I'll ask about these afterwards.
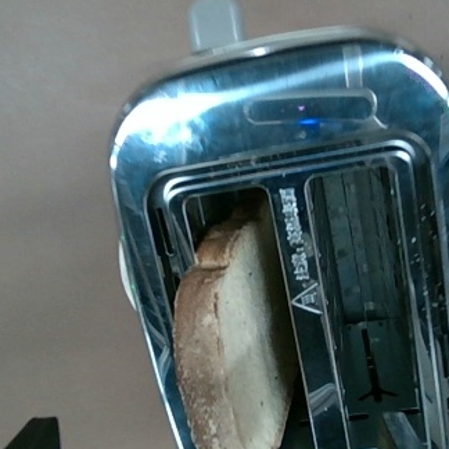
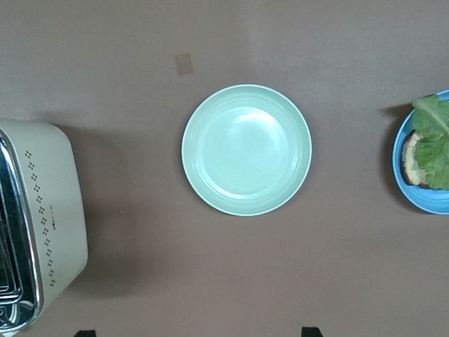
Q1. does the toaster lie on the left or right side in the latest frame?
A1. left

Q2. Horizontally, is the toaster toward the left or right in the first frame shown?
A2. right

